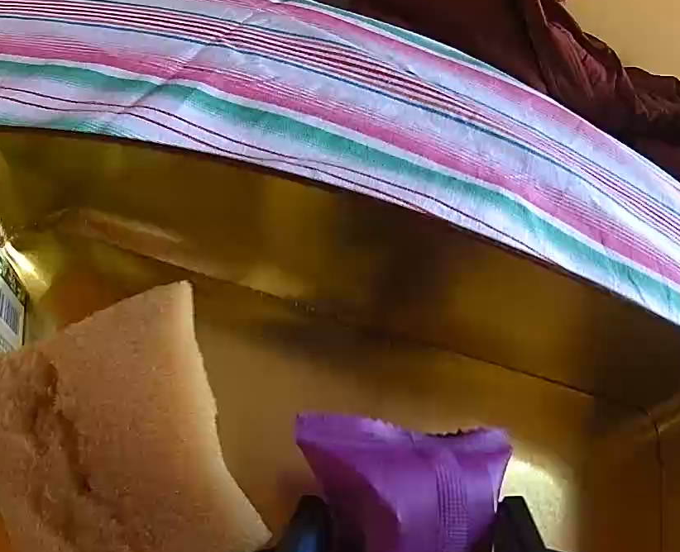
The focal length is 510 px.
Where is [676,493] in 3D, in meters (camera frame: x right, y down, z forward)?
(0.118, 0.073, 0.139)

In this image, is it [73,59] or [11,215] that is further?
[73,59]

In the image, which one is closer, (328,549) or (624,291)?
(328,549)

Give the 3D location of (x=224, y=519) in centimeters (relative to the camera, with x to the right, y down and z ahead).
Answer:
(-2.5, 4.8, 9.4)

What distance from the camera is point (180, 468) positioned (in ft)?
0.315

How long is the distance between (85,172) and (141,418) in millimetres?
89

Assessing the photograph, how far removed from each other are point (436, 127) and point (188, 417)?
0.194m

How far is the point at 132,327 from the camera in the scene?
0.107m

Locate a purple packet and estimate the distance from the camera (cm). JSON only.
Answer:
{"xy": [406, 533], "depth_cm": 9.2}

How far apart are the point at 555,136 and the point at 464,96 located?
0.189ft

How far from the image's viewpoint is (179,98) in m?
0.224

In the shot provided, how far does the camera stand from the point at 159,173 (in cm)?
14.4

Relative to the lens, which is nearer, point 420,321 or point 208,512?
point 208,512

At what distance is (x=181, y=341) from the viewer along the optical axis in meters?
0.108

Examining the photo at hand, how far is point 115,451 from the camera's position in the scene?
0.096m

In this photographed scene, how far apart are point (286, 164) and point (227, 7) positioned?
155mm

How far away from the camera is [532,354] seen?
162mm

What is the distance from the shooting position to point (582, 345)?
15.2 centimetres

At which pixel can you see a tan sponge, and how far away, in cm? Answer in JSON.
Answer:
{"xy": [108, 459], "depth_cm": 9.5}
